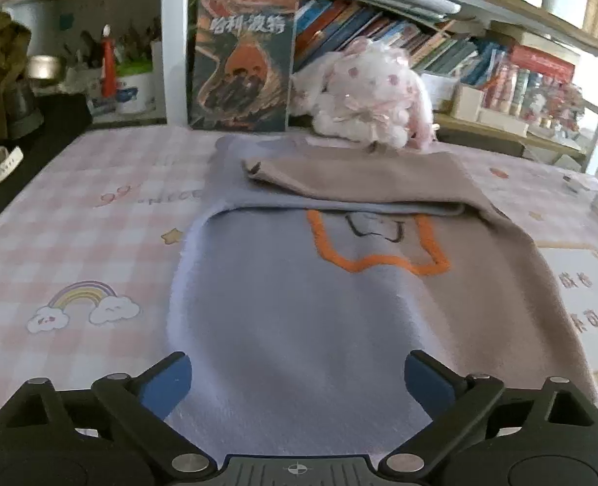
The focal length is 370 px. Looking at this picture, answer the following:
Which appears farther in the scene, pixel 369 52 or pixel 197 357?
pixel 369 52

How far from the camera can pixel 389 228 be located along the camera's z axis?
1.240 ft

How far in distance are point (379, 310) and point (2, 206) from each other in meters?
0.481

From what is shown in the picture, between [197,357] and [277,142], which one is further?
[277,142]

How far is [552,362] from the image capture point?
0.798ft

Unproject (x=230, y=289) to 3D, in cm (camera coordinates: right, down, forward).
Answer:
(-5.5, 3.6, 28.7)

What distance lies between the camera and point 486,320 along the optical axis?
0.280m

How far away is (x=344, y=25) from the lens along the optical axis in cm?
59.8

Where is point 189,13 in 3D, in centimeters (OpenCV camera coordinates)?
(-18.1, -38.8, 50.9)

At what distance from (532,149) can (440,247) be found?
0.521 m

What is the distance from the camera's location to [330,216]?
15.14 inches

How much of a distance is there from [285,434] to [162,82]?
0.646 m

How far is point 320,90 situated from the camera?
0.564 m

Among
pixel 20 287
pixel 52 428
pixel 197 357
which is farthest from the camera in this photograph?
pixel 20 287

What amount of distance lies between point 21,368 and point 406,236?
0.375m

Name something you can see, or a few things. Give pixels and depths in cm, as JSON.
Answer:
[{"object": "pink checked tablecloth", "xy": [53, 243], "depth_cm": 32.8}]

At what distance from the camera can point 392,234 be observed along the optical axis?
369 mm

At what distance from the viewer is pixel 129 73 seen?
0.598 meters
